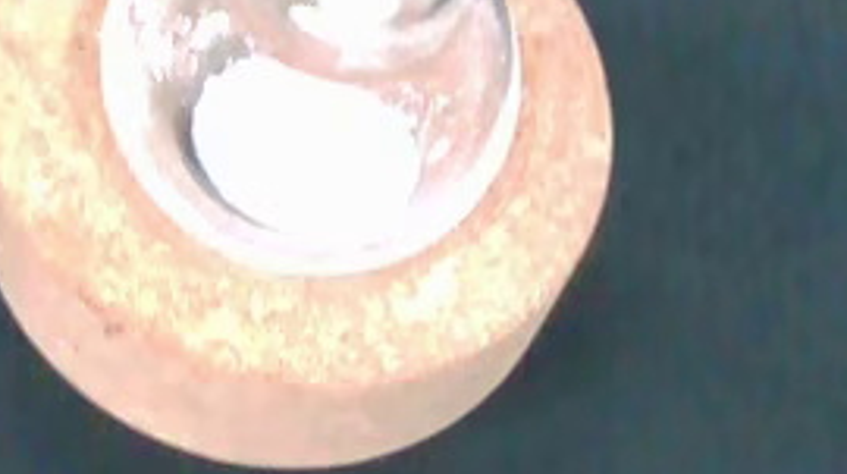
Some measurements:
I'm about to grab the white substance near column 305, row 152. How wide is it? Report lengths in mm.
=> 27 millimeters
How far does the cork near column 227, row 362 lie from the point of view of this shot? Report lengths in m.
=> 0.224 meters
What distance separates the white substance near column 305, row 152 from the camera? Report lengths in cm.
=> 22.6 centimeters
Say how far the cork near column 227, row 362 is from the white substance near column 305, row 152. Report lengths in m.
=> 0.027 meters
